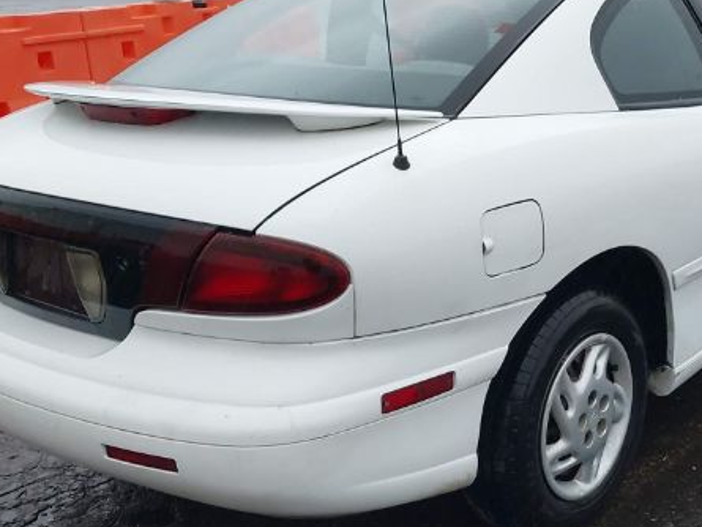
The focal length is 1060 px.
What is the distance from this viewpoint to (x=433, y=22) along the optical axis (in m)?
3.00

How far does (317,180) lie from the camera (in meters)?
2.27

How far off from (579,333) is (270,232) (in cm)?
94

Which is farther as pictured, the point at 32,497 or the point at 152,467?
the point at 32,497

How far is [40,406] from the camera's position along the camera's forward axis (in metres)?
2.51

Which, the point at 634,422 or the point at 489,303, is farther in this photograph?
the point at 634,422

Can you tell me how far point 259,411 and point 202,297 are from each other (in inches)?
10.7

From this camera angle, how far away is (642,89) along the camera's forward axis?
2.99 m

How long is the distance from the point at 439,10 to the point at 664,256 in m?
0.96

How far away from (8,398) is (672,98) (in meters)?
1.99

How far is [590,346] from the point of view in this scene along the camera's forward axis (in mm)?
2790

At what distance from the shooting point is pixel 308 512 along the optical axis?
91.7 inches

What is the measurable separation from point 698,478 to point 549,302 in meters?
0.97

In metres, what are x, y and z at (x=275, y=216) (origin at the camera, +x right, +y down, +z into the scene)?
(-0.15, -0.10, 2.21)

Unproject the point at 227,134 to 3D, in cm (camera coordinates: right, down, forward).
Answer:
(-29, -30, 254)

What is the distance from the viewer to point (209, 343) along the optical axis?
2.32 metres

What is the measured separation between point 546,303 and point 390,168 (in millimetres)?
601

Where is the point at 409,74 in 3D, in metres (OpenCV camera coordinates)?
(0.16, -0.50, 2.83)

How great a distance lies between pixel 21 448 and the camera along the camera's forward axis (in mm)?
3717

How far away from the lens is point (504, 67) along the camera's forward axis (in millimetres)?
2721
